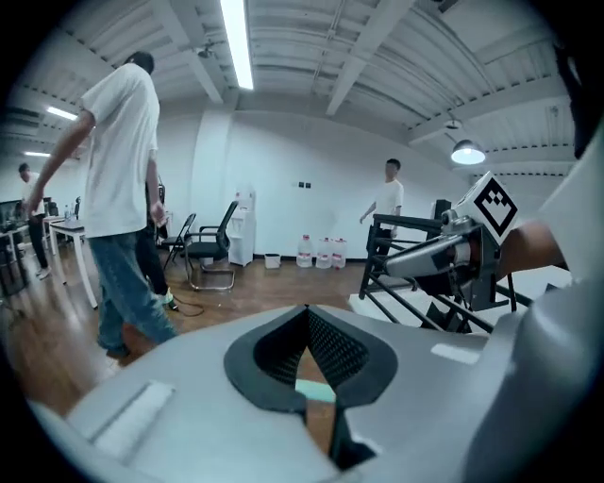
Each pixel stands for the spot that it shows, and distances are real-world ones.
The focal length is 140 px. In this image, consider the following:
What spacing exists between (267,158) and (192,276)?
1.888m

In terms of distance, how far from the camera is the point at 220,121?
4.981 feet

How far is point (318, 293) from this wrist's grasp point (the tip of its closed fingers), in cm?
146.5

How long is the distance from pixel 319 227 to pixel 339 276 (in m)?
0.822

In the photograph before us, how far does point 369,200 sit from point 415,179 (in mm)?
1164

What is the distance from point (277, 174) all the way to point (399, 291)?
2.192m

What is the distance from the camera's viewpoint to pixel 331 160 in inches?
79.49

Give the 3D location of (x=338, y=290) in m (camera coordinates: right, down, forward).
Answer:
(0.415, 0.587, 1.568)

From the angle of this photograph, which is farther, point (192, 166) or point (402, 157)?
point (402, 157)

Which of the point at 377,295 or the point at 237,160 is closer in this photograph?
the point at 377,295

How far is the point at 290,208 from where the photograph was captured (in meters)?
2.128

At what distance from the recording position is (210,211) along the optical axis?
71.88 inches

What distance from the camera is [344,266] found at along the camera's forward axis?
228.3 centimetres

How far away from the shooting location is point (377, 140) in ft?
6.489

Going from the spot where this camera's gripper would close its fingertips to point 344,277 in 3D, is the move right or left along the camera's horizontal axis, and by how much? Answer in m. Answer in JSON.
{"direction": "right", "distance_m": 0.577}

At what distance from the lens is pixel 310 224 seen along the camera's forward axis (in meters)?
2.222

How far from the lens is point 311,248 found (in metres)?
2.159

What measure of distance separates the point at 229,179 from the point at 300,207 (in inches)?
44.90

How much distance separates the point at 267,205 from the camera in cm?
207.2

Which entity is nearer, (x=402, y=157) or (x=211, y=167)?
(x=211, y=167)

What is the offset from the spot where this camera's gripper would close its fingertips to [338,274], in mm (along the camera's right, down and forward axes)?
(504, 455, 1854)

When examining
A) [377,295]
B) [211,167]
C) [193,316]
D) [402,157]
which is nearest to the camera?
[193,316]

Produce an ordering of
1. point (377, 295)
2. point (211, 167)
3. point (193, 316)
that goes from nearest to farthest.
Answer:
1. point (193, 316)
2. point (377, 295)
3. point (211, 167)

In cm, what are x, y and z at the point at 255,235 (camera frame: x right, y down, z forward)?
(-73.4, -6.4, 215.9)

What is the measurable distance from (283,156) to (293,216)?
92.1cm

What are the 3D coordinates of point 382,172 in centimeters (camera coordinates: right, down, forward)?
(138.1, -116.0, 213.2)

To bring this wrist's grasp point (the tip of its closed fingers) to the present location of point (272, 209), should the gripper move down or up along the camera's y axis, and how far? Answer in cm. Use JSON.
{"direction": "up", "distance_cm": 50.0}
